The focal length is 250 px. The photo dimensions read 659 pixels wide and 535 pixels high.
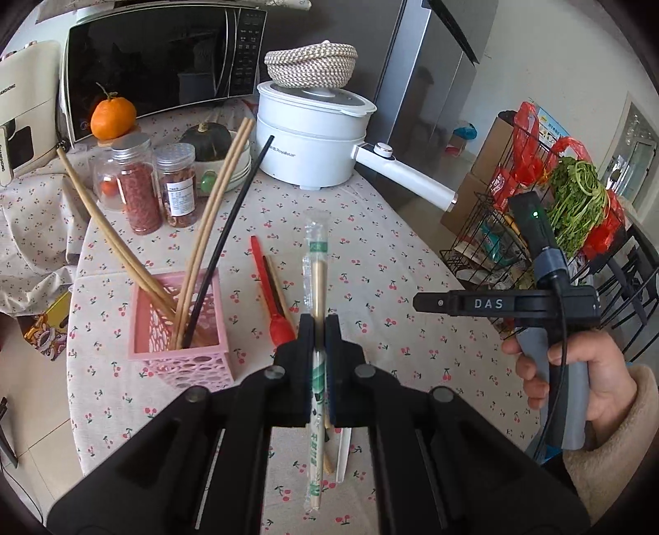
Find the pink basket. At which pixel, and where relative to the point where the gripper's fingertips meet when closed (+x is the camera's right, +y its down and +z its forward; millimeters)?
(181, 358), offset (-99, 37, 23)

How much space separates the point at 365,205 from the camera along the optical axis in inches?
19.41

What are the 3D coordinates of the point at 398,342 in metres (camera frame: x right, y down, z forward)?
(0.101, 0.105, 0.298)

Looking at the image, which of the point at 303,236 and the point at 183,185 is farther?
the point at 303,236

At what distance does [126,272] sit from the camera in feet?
0.90

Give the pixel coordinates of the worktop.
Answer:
[382,255]

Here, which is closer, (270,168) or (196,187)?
(196,187)

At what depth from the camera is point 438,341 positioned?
306 mm

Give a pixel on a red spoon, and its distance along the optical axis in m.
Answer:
(271, 304), 0.294 m

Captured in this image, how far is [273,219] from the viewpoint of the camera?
0.41 meters

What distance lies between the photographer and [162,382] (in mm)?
203

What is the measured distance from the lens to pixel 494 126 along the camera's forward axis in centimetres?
75.1

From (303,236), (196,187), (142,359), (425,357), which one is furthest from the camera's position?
(303,236)

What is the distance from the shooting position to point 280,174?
1.495 feet

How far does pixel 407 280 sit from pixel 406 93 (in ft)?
1.44

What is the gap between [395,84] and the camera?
47.1 centimetres

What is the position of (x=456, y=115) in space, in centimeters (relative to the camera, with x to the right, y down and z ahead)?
(67.3, -69.9, 95.2)

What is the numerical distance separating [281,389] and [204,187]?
0.34 meters

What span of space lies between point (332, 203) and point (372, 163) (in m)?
0.11

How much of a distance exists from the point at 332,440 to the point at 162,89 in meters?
0.64
